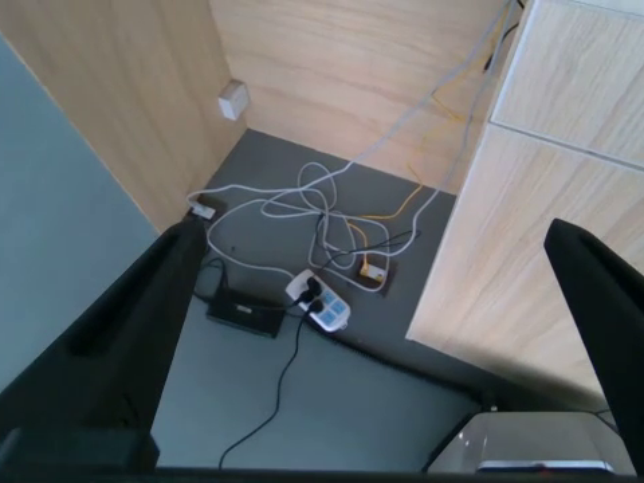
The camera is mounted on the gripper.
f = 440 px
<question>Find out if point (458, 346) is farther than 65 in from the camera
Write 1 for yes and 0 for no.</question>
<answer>0</answer>
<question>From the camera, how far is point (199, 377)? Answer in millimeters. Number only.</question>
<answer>1041</answer>
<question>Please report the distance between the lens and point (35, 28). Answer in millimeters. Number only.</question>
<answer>746</answer>
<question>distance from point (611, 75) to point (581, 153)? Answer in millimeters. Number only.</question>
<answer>84</answer>
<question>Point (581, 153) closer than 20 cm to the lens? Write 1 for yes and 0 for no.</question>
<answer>0</answer>
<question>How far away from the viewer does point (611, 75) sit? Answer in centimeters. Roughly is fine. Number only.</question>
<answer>33</answer>
